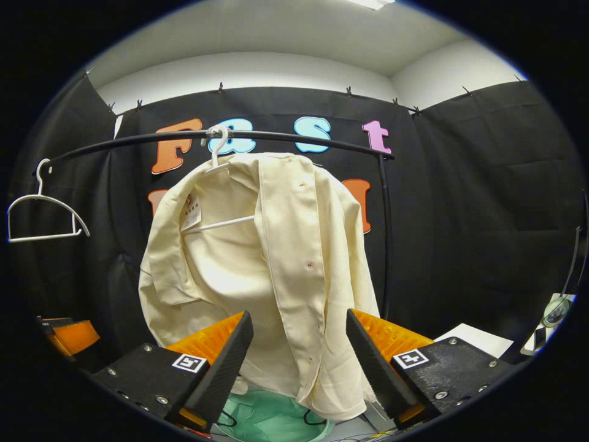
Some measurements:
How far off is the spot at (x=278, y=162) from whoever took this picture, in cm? Somewhere near 25.2 cm.
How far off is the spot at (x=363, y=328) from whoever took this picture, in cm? Somewhere near 10.2 cm.
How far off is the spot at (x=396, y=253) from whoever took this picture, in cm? Somewhere near 100.4 cm.
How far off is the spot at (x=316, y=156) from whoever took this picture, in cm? Somewhere near 92.8 cm.
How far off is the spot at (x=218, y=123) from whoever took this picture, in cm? Somewhere near 84.7 cm.
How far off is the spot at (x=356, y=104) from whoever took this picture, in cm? Somewhere near 102.3 cm.
